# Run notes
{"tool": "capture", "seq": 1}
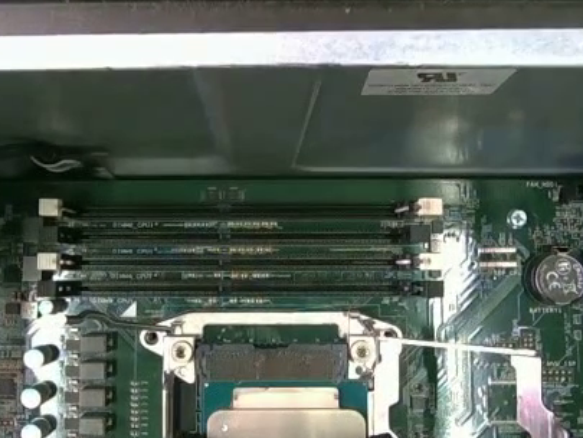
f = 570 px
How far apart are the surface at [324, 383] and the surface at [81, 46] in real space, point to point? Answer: roughly 10.7 centimeters
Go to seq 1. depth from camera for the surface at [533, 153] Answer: roughly 20.2 centimeters
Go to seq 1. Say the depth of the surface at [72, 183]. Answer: roughly 22.5 centimeters
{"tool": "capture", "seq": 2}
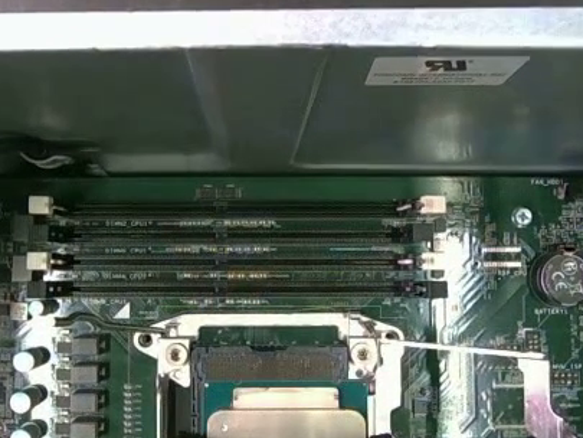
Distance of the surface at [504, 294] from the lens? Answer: roughly 22.5 centimeters
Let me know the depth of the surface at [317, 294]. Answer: roughly 21.8 centimeters
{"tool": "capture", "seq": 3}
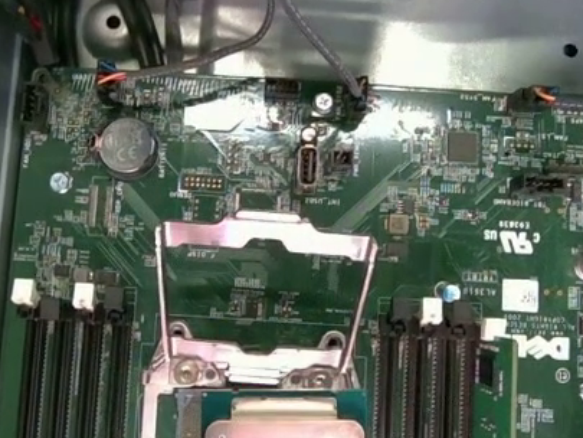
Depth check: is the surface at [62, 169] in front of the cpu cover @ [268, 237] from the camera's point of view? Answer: no
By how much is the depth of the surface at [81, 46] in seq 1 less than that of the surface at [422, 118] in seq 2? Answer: 7.5 centimeters
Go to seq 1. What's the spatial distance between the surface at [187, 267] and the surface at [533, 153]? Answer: roughly 13.3 centimeters
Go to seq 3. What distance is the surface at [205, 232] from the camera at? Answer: roughly 15.6 centimeters
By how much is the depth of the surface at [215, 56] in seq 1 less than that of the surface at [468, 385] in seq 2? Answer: 13.9 centimeters
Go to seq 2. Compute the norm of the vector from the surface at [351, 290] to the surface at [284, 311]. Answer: roughly 2.7 centimeters
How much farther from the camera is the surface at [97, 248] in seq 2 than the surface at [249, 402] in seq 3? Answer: 6.7 centimeters
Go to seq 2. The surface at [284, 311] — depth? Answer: roughly 21.7 centimeters
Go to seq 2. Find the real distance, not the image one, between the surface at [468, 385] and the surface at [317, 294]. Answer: roughly 6.8 centimeters
